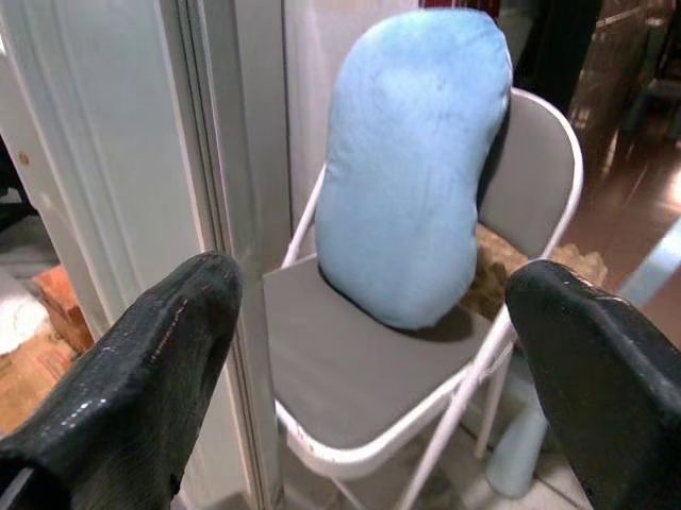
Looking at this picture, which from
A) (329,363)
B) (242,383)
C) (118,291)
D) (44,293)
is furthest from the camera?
(44,293)

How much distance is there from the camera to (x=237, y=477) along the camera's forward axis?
0.569 meters

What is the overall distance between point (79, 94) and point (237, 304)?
0.244m

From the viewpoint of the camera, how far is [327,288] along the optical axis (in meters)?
0.746

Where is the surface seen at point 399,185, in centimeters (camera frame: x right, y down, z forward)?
(8.4, -9.3, 60.2)

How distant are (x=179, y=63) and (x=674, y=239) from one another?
1.785 ft

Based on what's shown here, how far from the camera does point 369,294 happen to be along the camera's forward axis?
0.652 meters

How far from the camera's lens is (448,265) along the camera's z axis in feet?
1.914

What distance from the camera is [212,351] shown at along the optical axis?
85 mm

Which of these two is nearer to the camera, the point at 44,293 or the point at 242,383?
the point at 242,383

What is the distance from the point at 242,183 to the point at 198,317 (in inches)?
10.26

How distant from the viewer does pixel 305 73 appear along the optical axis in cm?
88.3

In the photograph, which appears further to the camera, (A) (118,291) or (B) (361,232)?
(B) (361,232)

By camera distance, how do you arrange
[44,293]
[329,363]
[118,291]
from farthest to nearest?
[44,293], [329,363], [118,291]

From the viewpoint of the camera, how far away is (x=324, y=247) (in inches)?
28.21

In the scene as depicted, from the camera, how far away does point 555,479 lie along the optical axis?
876 millimetres

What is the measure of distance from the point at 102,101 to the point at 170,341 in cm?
26.7

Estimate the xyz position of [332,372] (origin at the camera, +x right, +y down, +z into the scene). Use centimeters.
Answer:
(-1.0, 16.6, 58.7)

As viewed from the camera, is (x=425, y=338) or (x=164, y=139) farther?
(x=425, y=338)

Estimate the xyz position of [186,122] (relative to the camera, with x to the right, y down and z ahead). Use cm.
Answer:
(-10.2, -8.6, 28.4)

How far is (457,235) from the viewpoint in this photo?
57.5cm

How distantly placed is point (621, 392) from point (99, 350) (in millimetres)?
79
